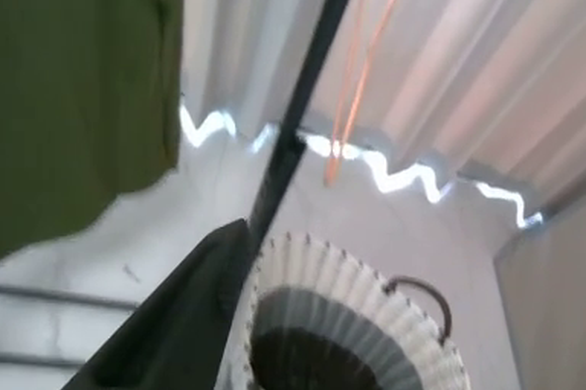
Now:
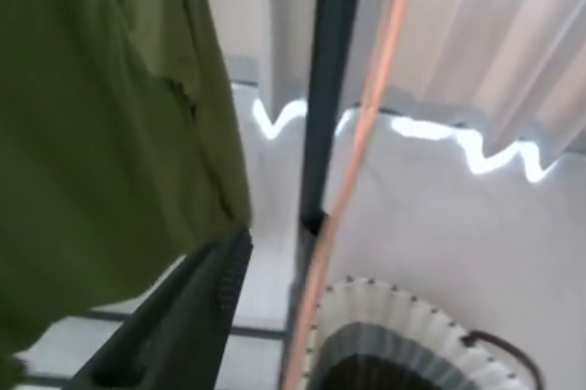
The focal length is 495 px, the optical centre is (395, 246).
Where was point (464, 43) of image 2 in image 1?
[377, 74]
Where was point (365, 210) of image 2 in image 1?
[284, 214]
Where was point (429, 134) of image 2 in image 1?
[342, 153]
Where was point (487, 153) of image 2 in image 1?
[391, 173]
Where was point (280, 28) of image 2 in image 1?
[216, 43]
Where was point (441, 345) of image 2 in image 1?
[364, 300]
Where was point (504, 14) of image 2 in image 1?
[410, 52]
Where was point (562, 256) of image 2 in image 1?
[456, 263]
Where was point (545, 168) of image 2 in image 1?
[441, 190]
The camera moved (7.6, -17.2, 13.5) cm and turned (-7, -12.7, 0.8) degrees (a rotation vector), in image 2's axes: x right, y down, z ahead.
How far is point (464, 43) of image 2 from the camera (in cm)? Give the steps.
In image 1: (377, 74)
Lens distortion: small
With the camera's turn undone = (377, 74) rotated by (7, 12.7, -0.8) degrees = (487, -1)
Parallax in y = -1 − 43 = -44 px
Pixels from centre = -1 − 246 = -247 px
Depth = (focal length × move down − pixels from centre × move ahead) ÷ parallax = (495 × (-17.2) − (-247) × 13.5) ÷ (-44) = (-8514 − (-3334.5)) ÷ (-44) = -5179.5 ÷ (-44) = 117.7 cm
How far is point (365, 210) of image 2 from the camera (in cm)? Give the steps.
In image 1: (284, 214)
Lens distortion: small
With the camera's turn undone = (284, 214) rotated by (7, 12.7, -0.8) degrees = (394, 155)
Parallax in y = 155 − 210 = -55 px
Pixels from centre = 155 − 246 = -91 px
Depth = (focal length × move down − pixels from centre × move ahead) ÷ parallax = (495 × (-17.2) − (-91) × 13.5) ÷ (-55) = (-8514 − (-1228.5)) ÷ (-55) = -7285.5 ÷ (-55) = 132.5 cm
